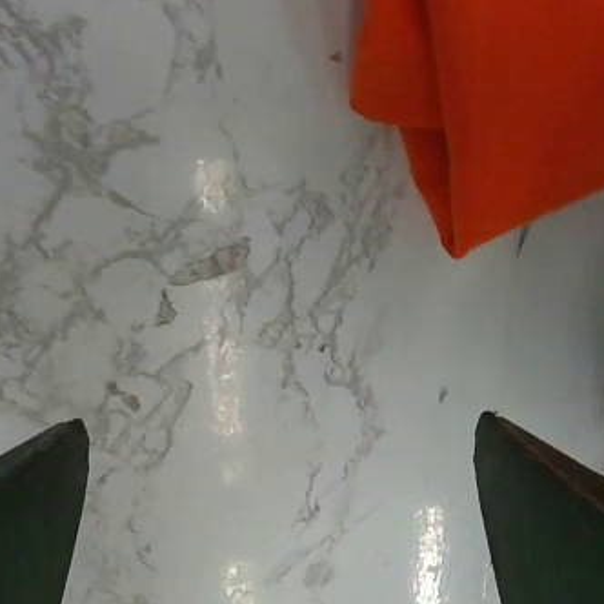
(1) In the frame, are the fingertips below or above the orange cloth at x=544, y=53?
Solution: The fingertips appear below the orange cloth at x=544, y=53 in the frame.
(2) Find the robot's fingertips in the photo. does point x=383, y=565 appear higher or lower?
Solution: In the photo, point x=383, y=565 appears lower than the robot's fingertips.
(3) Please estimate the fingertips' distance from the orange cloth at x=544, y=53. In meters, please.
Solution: The straight-line distance between the gripper tips and the orange cloth at x=544, y=53 is 0.136 m.
